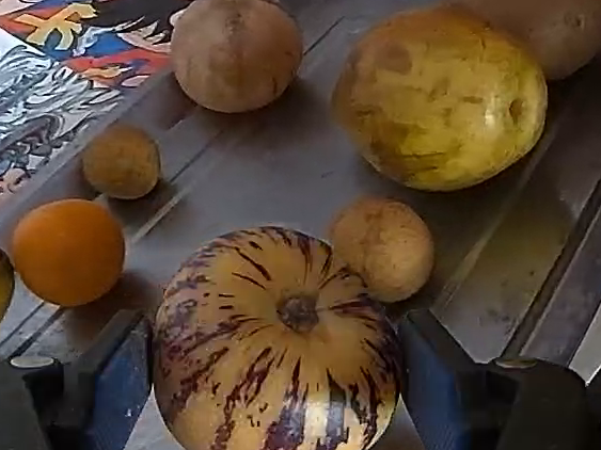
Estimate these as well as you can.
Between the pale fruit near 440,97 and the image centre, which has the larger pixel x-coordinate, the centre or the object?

the object

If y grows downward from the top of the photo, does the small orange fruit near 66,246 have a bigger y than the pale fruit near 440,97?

yes

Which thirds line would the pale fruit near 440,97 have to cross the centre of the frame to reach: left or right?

left

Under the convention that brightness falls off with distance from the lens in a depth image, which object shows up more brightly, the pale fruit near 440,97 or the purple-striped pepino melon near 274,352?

the purple-striped pepino melon

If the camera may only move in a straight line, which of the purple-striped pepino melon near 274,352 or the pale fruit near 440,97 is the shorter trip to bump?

the purple-striped pepino melon

